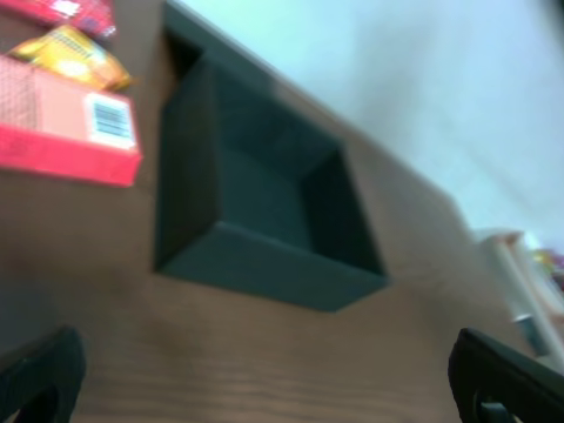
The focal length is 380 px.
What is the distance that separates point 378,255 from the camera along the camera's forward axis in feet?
1.205

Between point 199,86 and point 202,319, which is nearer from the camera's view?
point 202,319

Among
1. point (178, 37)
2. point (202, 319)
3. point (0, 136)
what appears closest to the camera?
point (0, 136)

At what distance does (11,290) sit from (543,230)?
1.600 m

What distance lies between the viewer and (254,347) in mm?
301

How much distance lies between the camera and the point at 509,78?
780mm

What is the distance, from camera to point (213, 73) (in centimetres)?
33.4

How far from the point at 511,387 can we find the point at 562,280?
4.944 ft

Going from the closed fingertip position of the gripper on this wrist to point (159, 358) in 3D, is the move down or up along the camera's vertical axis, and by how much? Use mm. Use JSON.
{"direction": "down", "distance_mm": 61}

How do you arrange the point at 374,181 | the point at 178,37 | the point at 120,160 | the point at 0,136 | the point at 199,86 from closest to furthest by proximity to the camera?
the point at 0,136 < the point at 120,160 < the point at 199,86 < the point at 178,37 < the point at 374,181

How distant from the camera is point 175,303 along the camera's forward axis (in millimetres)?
270

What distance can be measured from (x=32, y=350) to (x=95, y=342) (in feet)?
0.527

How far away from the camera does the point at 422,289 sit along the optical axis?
592 millimetres

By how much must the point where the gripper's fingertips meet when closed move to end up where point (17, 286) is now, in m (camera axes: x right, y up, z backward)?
(-0.141, -0.007, -0.107)

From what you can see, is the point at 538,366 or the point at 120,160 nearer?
the point at 538,366

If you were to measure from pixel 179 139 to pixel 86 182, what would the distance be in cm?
8.4

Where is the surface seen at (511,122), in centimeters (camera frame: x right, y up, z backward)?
(52.1, 20.2, -88.7)

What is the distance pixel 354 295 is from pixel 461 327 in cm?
36.2

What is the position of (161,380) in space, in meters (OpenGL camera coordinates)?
(-0.076, -0.105, -0.234)

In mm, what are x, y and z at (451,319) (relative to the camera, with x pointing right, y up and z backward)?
(268, -170, -615)

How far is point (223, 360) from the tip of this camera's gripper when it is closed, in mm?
198

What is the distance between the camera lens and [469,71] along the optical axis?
29.49 inches

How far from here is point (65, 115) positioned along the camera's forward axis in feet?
0.751

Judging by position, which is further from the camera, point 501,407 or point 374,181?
point 374,181

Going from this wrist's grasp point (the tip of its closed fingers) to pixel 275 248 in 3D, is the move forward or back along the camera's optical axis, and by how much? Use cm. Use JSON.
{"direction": "forward", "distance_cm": 16.9}

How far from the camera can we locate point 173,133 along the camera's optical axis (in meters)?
0.330

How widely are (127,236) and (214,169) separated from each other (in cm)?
8.0
